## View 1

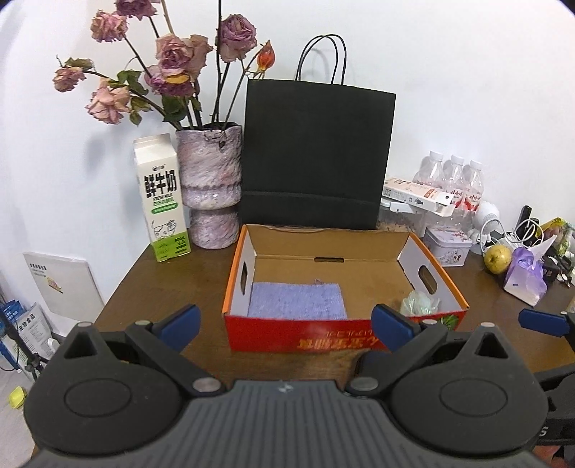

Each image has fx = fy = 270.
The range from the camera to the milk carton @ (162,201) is 436 millimetres.
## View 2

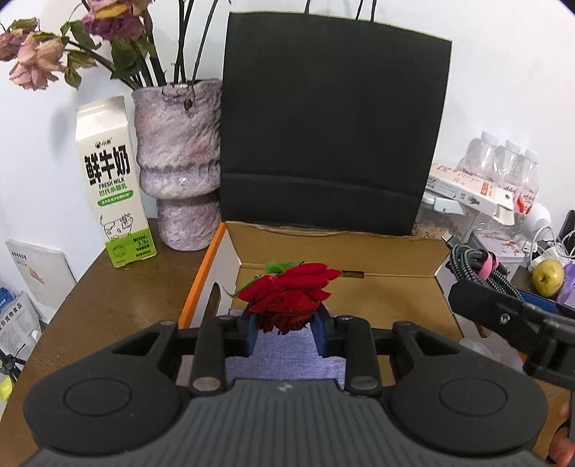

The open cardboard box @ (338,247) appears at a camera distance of 340 millimetres.
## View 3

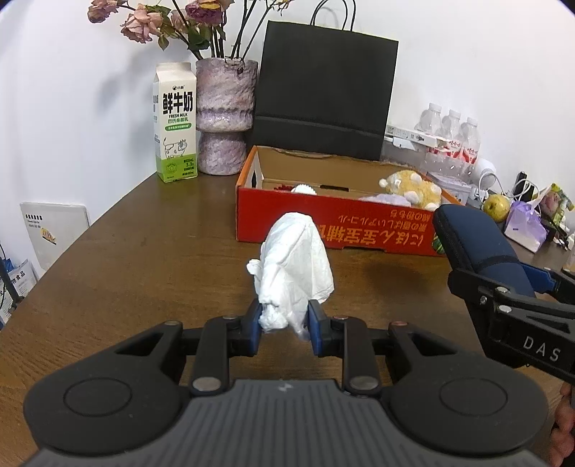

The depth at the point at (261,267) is 137 millimetres.
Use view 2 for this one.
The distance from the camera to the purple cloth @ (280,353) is 248 millimetres.
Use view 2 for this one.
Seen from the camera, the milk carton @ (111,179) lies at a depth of 279 millimetres.
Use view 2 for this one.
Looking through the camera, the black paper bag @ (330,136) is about 281 millimetres away.
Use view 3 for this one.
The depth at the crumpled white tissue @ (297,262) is 144 millimetres.
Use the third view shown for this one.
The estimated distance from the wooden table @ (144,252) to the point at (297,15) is 568 millimetres.
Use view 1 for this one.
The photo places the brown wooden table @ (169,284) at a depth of 428 millimetres.
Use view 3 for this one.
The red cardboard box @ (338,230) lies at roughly 314 millimetres from the camera.
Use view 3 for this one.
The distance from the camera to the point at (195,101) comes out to 429 millimetres.
